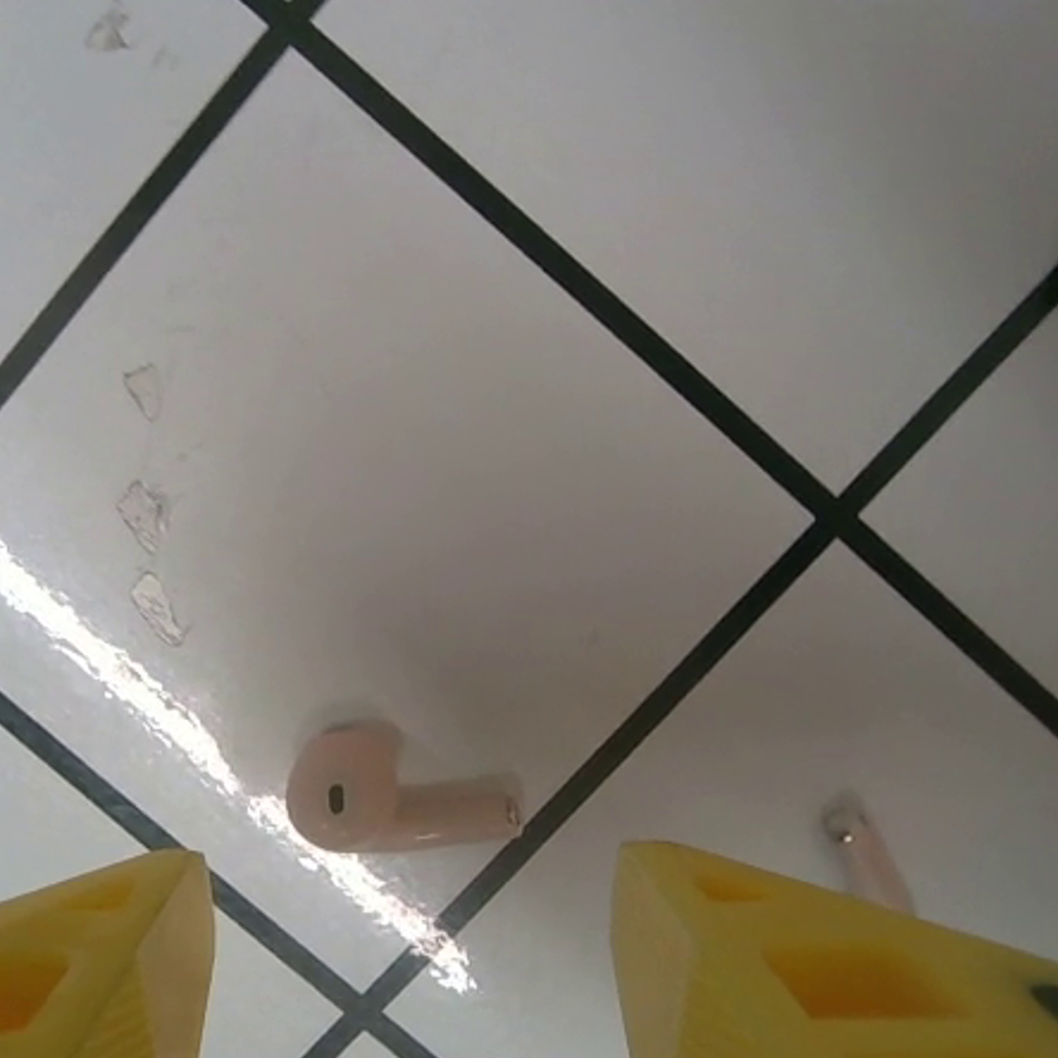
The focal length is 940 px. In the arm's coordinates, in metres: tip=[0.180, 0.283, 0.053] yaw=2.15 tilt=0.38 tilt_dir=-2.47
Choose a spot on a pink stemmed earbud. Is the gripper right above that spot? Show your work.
Pink stemmed earbud: at (391, 797)
Going straight down, the gripper lands at: (420, 762)
Offset right in the image ≈ -0.004 m
Offset up in the image ≈ -0.004 m
Image right, in the arm's axes = (cos(yaw), sin(yaw)) = (cos(2.15), sin(2.15)) = (-0.547, 0.837)
Image up, in the arm's axes = (-sin(yaw), cos(yaw)) = (-0.837, -0.547)
Move = offset right · image right + offset up · image up = -0.004 · (-0.547, 0.837) + (-0.004) · (-0.837, -0.547) = (0.006, -0.001) m
Goal = tip + move = (0.180, 0.283) + (0.006, -0.001) = (0.186, 0.282) m
Length of the move = √(0.006² + (-0.001)²) = 0.006 m
Lined up (within 0.02 m)? 0.006 < 0.02, so yes
